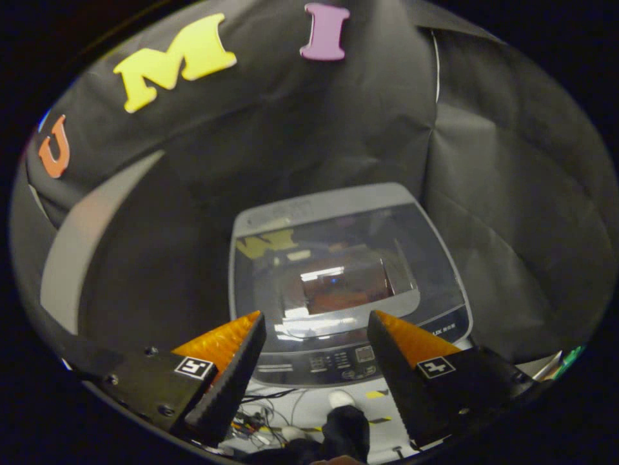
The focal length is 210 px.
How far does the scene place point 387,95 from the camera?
0.43 metres

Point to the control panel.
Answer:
(333,365)

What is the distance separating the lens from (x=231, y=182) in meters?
0.62

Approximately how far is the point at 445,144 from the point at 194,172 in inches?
31.04

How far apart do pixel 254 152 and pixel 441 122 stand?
1.928 feet

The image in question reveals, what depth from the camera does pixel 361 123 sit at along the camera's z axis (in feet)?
1.71

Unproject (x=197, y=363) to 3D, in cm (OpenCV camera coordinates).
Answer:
(-5.5, 7.1, 6.8)

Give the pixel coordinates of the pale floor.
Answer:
(307, 403)

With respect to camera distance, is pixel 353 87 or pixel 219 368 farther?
pixel 353 87

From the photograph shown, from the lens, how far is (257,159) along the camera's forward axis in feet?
1.89

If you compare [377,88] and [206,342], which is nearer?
[206,342]

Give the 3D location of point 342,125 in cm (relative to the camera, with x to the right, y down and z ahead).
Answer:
(9.1, -35.9, 52.7)

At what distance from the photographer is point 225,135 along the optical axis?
48.0cm

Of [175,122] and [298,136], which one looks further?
[298,136]

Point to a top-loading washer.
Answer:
(346, 284)

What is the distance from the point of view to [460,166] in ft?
1.57

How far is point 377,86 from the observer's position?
0.41 meters

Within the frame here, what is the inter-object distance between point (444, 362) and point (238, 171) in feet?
2.20

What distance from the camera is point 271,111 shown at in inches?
17.83

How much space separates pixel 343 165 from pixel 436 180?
1.067ft
